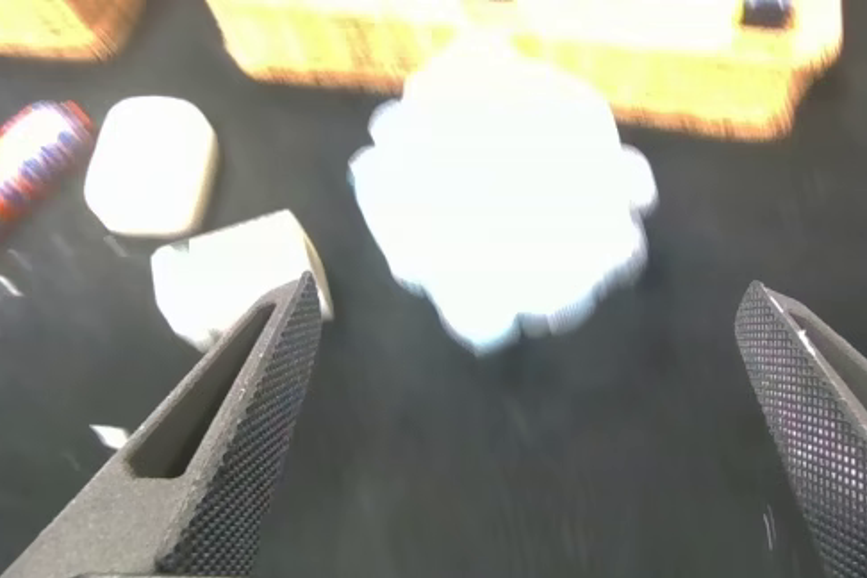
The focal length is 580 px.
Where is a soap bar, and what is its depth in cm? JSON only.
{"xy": [154, 161], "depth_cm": 36.4}
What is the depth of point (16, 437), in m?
0.32
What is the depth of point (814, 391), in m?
0.10
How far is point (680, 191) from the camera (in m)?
0.37
